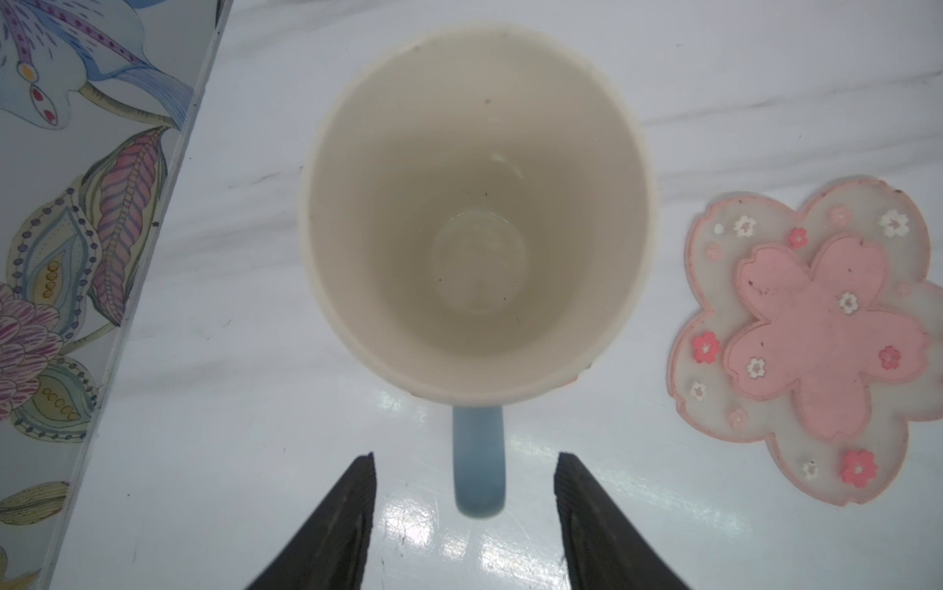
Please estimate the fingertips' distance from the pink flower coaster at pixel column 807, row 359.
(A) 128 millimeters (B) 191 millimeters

B

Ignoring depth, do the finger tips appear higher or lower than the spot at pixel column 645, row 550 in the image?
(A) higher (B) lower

A

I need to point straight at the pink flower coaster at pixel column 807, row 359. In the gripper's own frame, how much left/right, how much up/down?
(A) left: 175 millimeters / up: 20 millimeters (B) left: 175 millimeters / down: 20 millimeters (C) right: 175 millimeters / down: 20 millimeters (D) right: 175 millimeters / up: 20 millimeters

C

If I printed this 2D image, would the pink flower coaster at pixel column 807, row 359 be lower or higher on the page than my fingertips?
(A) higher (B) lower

A

